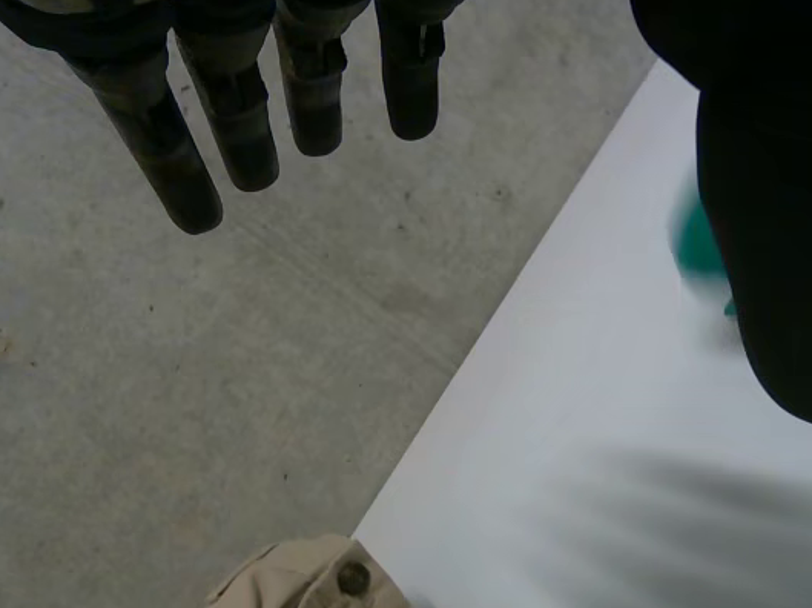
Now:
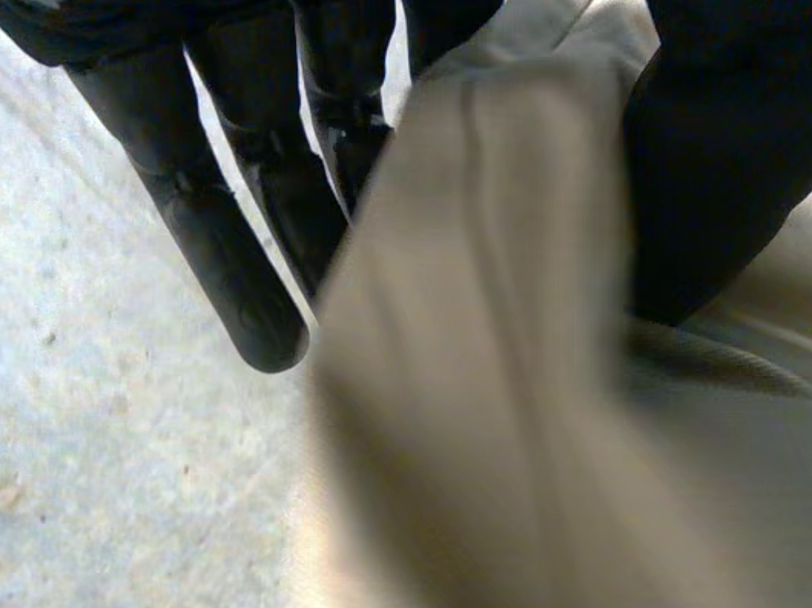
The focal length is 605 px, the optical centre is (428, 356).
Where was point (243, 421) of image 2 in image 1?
[194, 260]
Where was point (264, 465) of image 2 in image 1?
[221, 297]
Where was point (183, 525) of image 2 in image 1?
[159, 357]
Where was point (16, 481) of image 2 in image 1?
[1, 334]
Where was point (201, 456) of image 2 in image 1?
[162, 295]
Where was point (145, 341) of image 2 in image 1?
[88, 197]
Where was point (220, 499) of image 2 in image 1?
[187, 331]
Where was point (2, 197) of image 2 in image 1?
out of view
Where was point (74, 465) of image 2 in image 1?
[49, 315]
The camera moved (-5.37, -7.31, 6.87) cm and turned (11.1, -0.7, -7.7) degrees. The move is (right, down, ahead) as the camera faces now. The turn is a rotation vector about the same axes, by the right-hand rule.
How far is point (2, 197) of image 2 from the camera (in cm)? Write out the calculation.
Match in image 1: out of view, so can't triangulate
Estimated depth ≈ 55.8 cm
